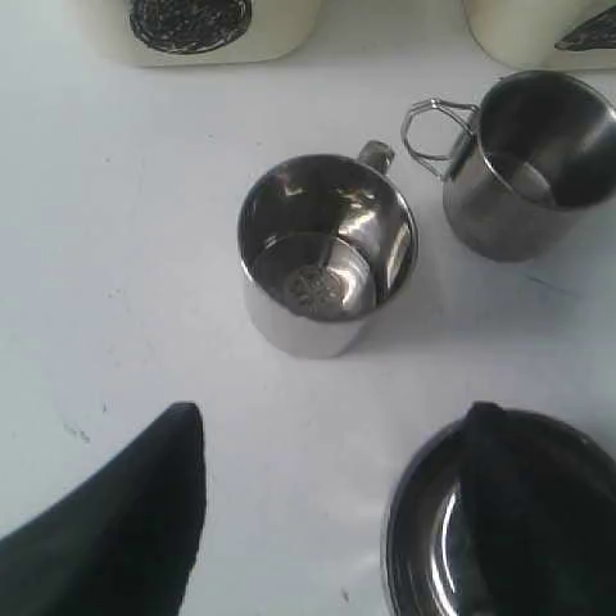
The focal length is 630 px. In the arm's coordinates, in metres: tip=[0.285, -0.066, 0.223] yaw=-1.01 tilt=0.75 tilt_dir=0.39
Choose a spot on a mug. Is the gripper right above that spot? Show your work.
Mug: at (326, 250)
Spot straight below the gripper: (263, 501)
Offset right in the image ≈ 0.029 m
Offset up in the image ≈ 0.128 m
Image right, in the arm's axes = (cos(yaw), sin(yaw)) = (cos(-1.01), sin(-1.01)) = (0.532, -0.847)
Image up, in the arm's axes = (-sin(yaw), cos(yaw)) = (0.847, 0.532)
Move = offset right · image right + offset up · image up = 0.029 · (0.532, -0.847) + 0.128 · (0.847, 0.532) = (0.124, 0.044) m
Goal = tip + move = (0.285, -0.066) + (0.124, 0.044) = (0.409, -0.022) m
Length of the move = √(0.124² + 0.044²) = 0.132 m
Lined up (within 0.02 m)? 0.132 ≥ 0.02, so no
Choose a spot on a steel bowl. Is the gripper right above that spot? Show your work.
Steel bowl: at (421, 526)
Spot straight below the gripper: (263, 501)
Offset right in the image ≈ 0.073 m
Offset up in the image ≈ -0.012 m
Image right, in the arm's axes = (cos(yaw), sin(yaw)) = (cos(-1.01), sin(-1.01)) = (0.532, -0.847)
Image up, in the arm's axes = (-sin(yaw), cos(yaw)) = (0.847, 0.532)
Move = offset right · image right + offset up · image up = 0.073 · (0.532, -0.847) + (-0.012) · (0.847, 0.532) = (0.029, -0.068) m
Goal = tip + move = (0.285, -0.066) + (0.029, -0.068) = (0.314, -0.134) m
Length of the move = √(0.029² + (-0.068)²) = 0.074 m
Lined up (within 0.02 m)? 0.074 ≥ 0.02, so no
